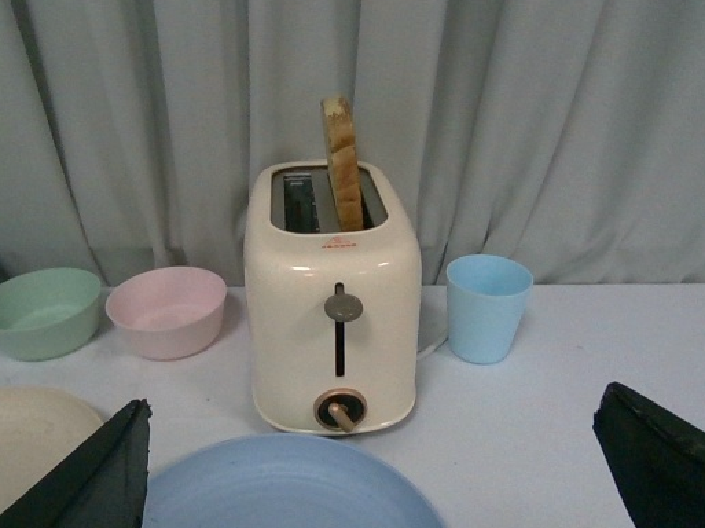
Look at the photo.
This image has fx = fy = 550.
sideways + vertical offset from gripper axis to the blue plate at column 271, row 517
(1) 33 mm left, 254 mm up
(2) 33 mm left, 254 mm down
(3) 33 mm right, 254 mm down
(4) 33 mm right, 254 mm up
2
How far must I translate sideways so my jaws align with the blue cup at column 476, row 300?
(1) 138 mm right
(2) 138 mm left
1
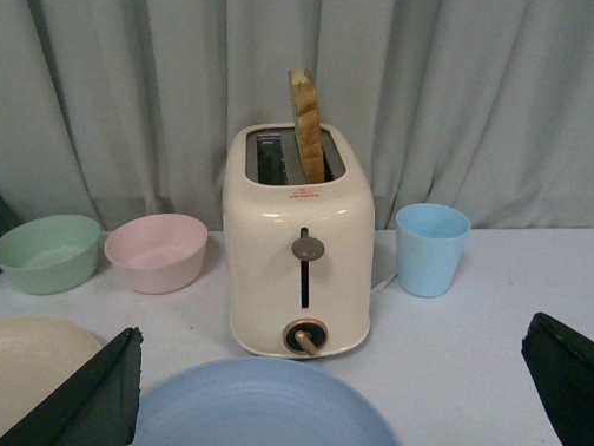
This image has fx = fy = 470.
sideways + vertical offset from gripper axis to the blue plate at column 248, row 428
(1) 31 mm left, 254 mm down
(2) 31 mm right, 254 mm down
(3) 31 mm left, 254 mm up
(4) 31 mm right, 254 mm up
1
How far must I translate sideways so my jaws align with the blue cup at column 434, row 257?
(1) 153 mm right
(2) 153 mm left
1
